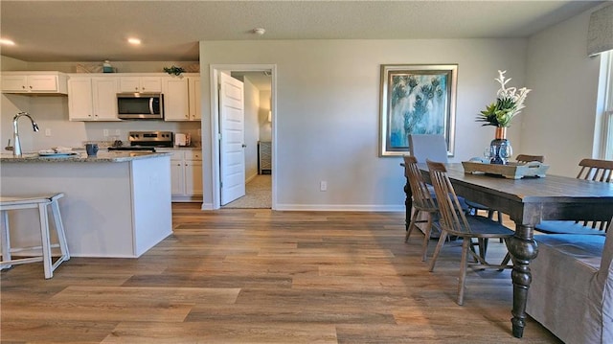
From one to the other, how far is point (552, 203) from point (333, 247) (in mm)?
1774

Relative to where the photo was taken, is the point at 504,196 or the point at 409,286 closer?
the point at 504,196

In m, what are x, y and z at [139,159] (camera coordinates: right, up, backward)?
(-1.41, 0.11, -2.64)

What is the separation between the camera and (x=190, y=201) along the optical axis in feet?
16.4

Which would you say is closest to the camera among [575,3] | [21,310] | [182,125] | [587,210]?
[587,210]

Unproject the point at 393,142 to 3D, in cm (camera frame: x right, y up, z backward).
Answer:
(118, 41, -427)

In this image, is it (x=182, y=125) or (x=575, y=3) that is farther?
(x=182, y=125)

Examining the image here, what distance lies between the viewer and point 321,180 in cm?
437

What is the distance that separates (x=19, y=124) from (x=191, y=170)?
3.05m

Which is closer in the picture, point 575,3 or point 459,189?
point 459,189

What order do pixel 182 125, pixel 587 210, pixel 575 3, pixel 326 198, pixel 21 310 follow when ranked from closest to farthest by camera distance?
pixel 587 210 → pixel 21 310 → pixel 575 3 → pixel 326 198 → pixel 182 125

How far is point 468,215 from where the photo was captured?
2.34 meters

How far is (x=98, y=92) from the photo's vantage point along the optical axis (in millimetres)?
4875

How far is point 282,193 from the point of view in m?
4.39

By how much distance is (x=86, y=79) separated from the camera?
16.0 ft

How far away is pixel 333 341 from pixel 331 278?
705 millimetres

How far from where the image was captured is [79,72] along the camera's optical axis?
5.07m

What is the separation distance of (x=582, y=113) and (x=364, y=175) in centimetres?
244

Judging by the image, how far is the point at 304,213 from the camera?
4.21 m

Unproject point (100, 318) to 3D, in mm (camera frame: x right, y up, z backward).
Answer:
(-1139, -809, -1725)

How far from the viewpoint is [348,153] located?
4.32m

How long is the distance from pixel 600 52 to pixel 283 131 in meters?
3.43

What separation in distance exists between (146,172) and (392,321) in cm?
232
